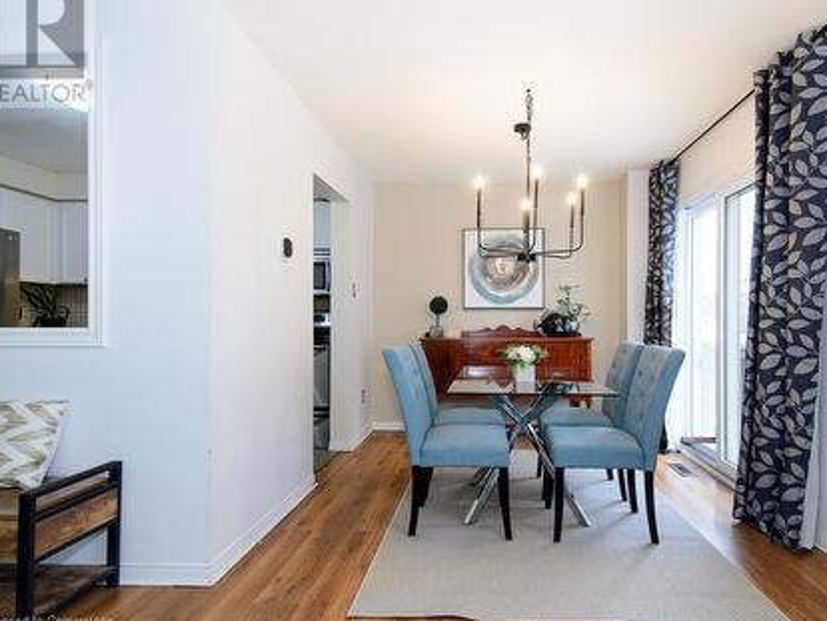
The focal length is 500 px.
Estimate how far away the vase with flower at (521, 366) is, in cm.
301.2
